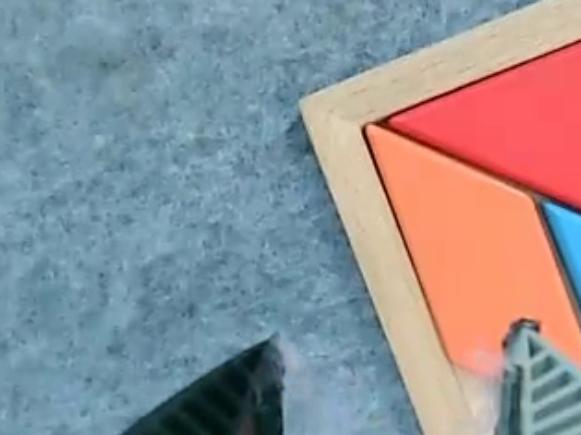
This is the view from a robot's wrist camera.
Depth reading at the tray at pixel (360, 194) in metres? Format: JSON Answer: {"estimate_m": 0.160}
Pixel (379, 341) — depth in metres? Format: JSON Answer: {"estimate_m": 0.166}
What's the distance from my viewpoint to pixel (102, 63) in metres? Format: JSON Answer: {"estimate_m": 0.175}
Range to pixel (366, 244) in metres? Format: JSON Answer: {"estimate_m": 0.159}
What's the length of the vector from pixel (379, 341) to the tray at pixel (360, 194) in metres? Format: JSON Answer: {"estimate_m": 0.030}
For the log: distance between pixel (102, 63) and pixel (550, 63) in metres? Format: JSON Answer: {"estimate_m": 0.090}
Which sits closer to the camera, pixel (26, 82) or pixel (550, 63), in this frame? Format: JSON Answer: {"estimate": "pixel (550, 63)"}
